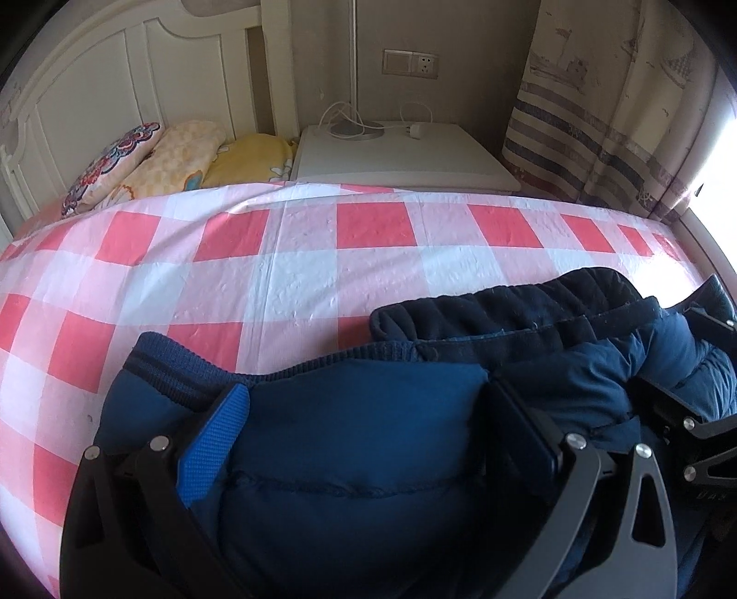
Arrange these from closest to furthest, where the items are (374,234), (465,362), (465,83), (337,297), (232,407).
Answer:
(232,407) < (465,362) < (337,297) < (374,234) < (465,83)

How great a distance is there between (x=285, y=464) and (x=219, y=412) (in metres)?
0.03

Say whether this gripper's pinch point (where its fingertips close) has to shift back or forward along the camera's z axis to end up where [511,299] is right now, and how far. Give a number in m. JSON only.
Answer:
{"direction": "forward", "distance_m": 0.022}

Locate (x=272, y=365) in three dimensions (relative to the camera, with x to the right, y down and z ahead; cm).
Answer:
(-5.2, 3.3, 14.6)

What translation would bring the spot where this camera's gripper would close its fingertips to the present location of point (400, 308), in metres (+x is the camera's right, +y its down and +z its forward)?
(0.017, -0.033, 0.015)

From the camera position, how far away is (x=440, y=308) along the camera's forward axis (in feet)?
0.49

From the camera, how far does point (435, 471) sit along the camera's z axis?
8.8cm

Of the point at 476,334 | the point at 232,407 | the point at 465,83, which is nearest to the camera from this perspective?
the point at 232,407

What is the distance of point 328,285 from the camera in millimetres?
181

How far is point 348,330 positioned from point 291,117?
0.77m

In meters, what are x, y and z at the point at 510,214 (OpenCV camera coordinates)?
(0.133, -0.085, 0.235)

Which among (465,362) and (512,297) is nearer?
(465,362)

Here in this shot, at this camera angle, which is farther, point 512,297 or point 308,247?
point 308,247

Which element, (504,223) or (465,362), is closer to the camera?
(465,362)

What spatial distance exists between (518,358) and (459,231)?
12.7 cm

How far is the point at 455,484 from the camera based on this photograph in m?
0.09

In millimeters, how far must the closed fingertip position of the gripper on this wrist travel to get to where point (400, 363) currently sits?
26

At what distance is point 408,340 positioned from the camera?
5.19 inches

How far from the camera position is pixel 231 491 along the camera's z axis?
0.08 metres

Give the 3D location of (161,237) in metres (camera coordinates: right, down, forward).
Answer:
(-0.179, -0.058, 0.194)

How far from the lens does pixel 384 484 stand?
84 mm

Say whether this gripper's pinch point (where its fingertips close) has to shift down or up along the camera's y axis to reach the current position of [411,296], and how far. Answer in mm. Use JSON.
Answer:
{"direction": "up", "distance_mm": 40}

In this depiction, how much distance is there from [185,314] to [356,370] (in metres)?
0.13

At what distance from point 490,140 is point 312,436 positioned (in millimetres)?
1038

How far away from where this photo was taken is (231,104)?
1.948 ft

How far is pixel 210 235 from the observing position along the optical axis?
206 millimetres

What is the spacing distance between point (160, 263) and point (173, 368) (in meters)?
0.13
